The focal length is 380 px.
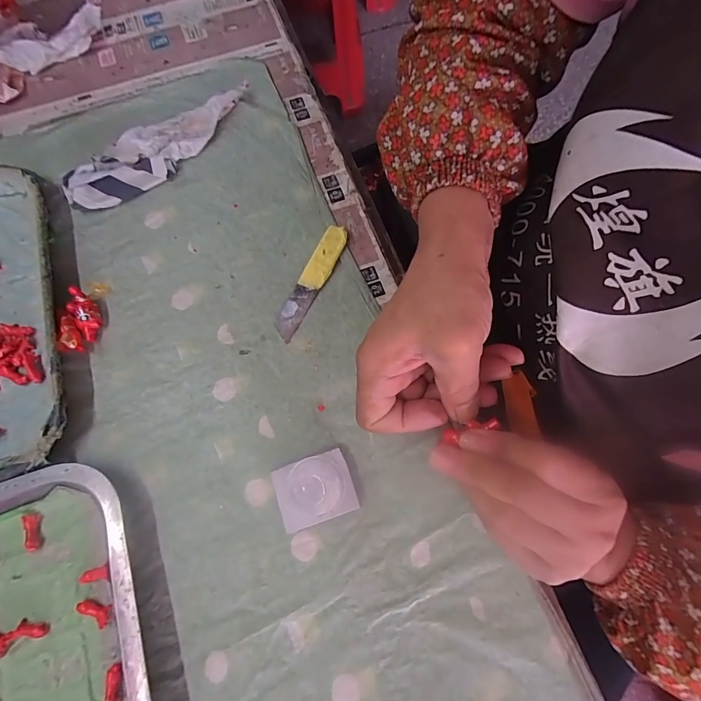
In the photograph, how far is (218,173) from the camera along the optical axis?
0.33m

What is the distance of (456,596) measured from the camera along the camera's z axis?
23.7 cm

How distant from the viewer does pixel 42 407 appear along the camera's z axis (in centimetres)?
27.0

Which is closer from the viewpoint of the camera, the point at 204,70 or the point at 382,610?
the point at 382,610

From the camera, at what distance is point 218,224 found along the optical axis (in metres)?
0.32

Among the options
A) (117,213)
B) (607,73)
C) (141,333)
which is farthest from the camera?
(117,213)

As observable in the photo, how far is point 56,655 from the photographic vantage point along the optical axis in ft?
0.75

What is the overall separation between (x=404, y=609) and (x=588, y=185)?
0.920 feet

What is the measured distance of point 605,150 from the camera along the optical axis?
206 millimetres

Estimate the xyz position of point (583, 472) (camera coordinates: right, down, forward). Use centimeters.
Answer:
(12.5, 6.5, 20.1)

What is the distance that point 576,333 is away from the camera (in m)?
0.25

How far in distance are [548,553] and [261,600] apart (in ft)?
0.57

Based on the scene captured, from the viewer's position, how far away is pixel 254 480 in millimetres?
260

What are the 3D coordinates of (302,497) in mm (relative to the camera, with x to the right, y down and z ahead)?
(-28, 84, 216)

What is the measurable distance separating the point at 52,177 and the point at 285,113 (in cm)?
21.5

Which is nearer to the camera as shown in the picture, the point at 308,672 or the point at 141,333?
the point at 308,672

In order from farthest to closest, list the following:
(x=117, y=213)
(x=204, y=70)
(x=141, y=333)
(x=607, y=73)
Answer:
(x=204, y=70)
(x=117, y=213)
(x=141, y=333)
(x=607, y=73)

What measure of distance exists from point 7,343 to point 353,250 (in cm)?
27.3

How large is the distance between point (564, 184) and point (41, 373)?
0.38 meters

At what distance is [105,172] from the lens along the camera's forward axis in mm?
316

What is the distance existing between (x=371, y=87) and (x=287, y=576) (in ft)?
5.12

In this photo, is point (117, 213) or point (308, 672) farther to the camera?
point (117, 213)

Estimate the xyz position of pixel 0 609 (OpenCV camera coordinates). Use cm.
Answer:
(-22.0, 16.3, 23.5)
